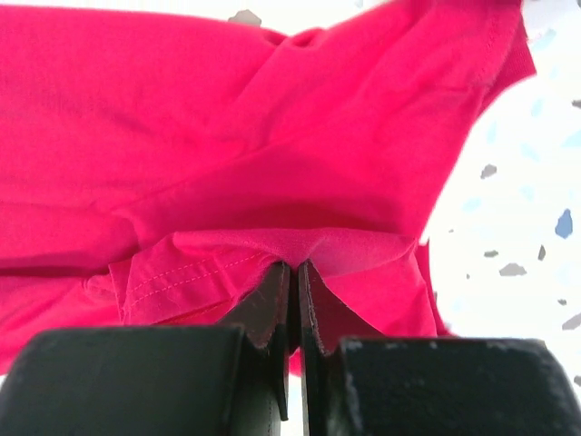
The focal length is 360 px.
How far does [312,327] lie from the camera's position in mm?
78

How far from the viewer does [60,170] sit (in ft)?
0.654

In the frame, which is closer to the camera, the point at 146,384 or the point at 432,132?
the point at 146,384

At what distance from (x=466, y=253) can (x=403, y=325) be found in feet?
0.211

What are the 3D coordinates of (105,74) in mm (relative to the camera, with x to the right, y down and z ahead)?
(-101, -78, 185)

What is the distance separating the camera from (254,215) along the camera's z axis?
8.29 inches

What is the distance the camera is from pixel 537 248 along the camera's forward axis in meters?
0.241

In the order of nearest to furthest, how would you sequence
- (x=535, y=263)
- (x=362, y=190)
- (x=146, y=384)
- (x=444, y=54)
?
(x=146, y=384), (x=444, y=54), (x=362, y=190), (x=535, y=263)

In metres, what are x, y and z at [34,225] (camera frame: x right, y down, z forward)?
(-0.159, 0.001, 0.212)

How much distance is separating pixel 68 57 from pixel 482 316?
1.000 feet

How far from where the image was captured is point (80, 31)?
17.9cm

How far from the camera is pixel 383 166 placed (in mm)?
203

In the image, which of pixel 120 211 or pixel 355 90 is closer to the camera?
pixel 355 90

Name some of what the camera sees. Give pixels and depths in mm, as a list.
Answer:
- crimson t-shirt (272, 136): 199 mm

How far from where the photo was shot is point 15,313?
221mm

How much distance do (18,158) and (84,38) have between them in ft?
0.250

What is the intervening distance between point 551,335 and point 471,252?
0.342 ft

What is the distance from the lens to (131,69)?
0.607 feet
